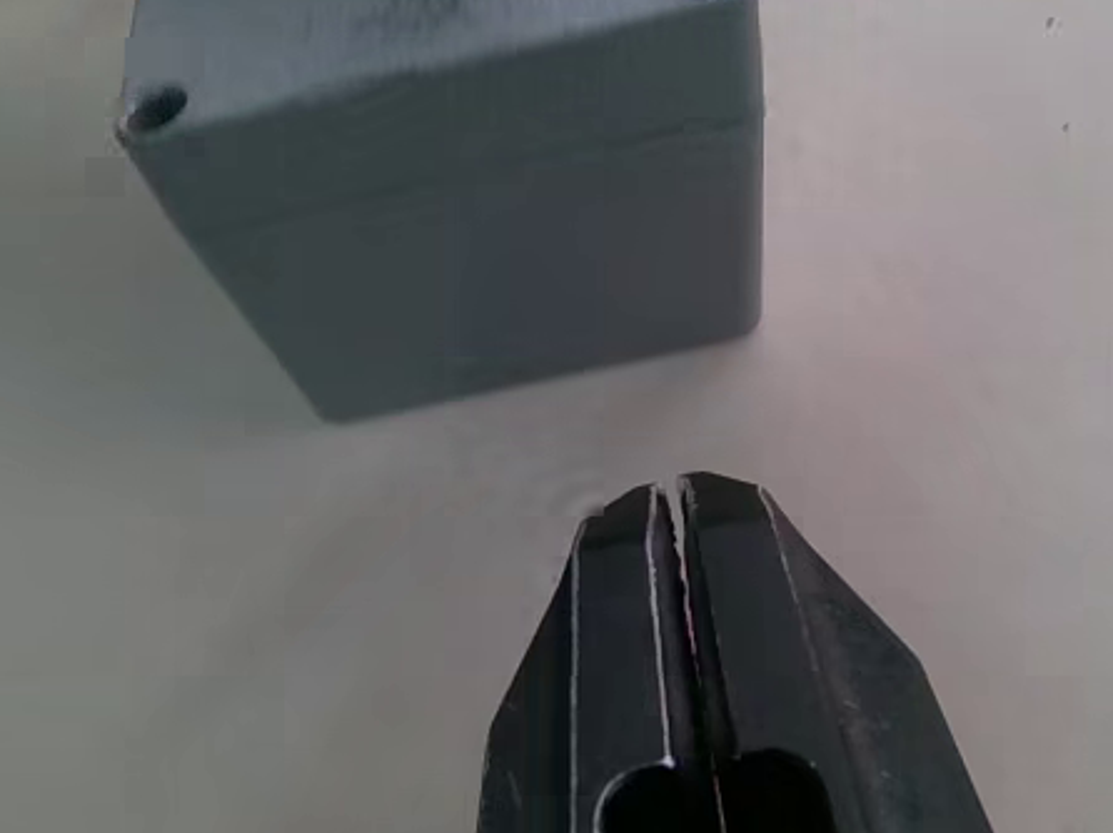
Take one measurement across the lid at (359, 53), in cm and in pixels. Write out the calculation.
True span ≈ 6.7 cm
Opposite edges: (128, 53), (757, 53)
Span in pixels = 757 − 128 = 629 px
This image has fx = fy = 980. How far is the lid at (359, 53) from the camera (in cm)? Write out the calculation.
Depth = focal length × true span / span in pixels = 980 × 6.7 / 629 = 10.4 cm
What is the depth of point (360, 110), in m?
0.098
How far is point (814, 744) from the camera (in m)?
0.061
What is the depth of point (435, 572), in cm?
12.5
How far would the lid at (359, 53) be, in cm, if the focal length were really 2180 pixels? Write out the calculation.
Depth = focal length × true span / span in pixels = 2180 × 6.7 / 629 = 23.2 cm
